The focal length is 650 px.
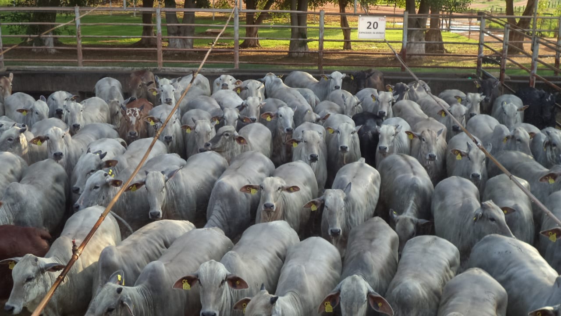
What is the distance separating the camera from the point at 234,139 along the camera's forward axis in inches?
368

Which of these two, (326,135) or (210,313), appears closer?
(210,313)

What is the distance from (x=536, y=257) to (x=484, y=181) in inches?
112

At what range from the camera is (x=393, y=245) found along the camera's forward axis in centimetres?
659

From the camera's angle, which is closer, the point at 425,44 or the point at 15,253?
the point at 15,253

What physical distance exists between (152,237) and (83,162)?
7.15ft

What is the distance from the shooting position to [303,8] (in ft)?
64.6

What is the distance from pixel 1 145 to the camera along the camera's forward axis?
9148 mm

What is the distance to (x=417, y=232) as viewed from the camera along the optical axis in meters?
7.49

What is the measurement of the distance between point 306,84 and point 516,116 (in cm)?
435

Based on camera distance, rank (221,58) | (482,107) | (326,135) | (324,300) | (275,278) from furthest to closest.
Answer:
1. (221,58)
2. (482,107)
3. (326,135)
4. (275,278)
5. (324,300)

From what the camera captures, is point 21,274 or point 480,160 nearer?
point 21,274

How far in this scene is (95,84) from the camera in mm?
14320

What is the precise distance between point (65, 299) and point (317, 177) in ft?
13.7

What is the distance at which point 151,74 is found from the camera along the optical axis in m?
13.7

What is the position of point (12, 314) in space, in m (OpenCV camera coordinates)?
(-2.67, 1.55, 6.44)

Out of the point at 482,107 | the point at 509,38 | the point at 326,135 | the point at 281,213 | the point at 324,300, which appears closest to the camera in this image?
the point at 324,300

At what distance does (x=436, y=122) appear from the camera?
34.3 feet

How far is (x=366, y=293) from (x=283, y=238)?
152 centimetres

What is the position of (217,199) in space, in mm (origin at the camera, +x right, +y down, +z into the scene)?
(-760, 497, 7758)

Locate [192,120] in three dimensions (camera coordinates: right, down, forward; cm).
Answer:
(-142, -60, 1047)

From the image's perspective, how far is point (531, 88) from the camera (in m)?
12.3

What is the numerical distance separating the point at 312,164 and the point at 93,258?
3703mm
